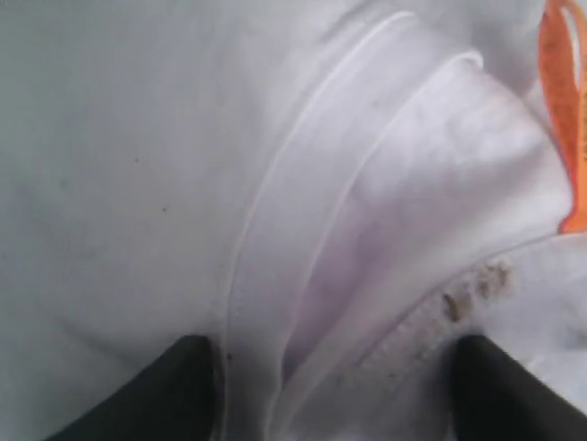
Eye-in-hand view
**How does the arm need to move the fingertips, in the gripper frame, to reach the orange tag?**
right 5.3cm, up 5.4cm, forward 1.2cm

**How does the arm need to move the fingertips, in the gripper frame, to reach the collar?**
right 0.8cm, up 1.7cm, back 0.5cm

